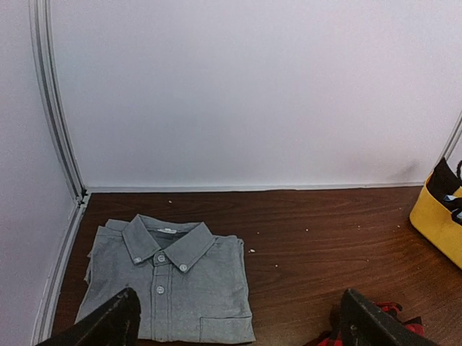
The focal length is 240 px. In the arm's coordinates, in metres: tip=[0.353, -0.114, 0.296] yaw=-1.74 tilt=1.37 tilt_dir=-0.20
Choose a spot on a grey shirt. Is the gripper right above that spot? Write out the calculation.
Grey shirt: at (185, 272)
Going straight down, the gripper lands: below the image
Gap right in the image ≈ -0.059 m
Gap up in the image ≈ 0.158 m
Image right, in the arm's axes = (cos(yaw), sin(yaw)) = (cos(-1.74), sin(-1.74)) = (-0.168, -0.986)
Image up, in the arm's axes = (-sin(yaw), cos(yaw)) = (0.986, -0.168)
Move = gap right × image right + gap up × image up = -0.059 × (-0.168, -0.986) + 0.158 × (0.986, -0.168) = (0.166, 0.032) m
Goal = tip + move = (0.353, -0.114) + (0.166, 0.032) = (0.519, -0.082) m
Length of the move = √(0.166² + 0.032²) = 0.169 m
Lined up (within 0.02 m)? 0.169 ≥ 0.02, so no
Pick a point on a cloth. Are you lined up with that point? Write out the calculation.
Cloth: at (392, 308)
Going straight down, the gripper lands: below the image
Gap right in the image ≈ 0.286 m
Gap up in the image ≈ 0.083 m
Image right, in the arm's axes = (cos(yaw), sin(yaw)) = (cos(-1.74), sin(-1.74)) = (-0.168, -0.986)
Image up, in the arm's axes = (-sin(yaw), cos(yaw)) = (0.986, -0.168)
Move = gap right × image right + gap up × image up = 0.286 × (-0.168, -0.986) + 0.083 × (0.986, -0.168) = (0.034, -0.296) m
Goal = tip + move = (0.353, -0.114) + (0.034, -0.296) = (0.387, -0.410) m
Length of the move = √(0.034² + (-0.296)²) = 0.298 m
Lined up (within 0.02 m)? 0.298 ≥ 0.02, so no
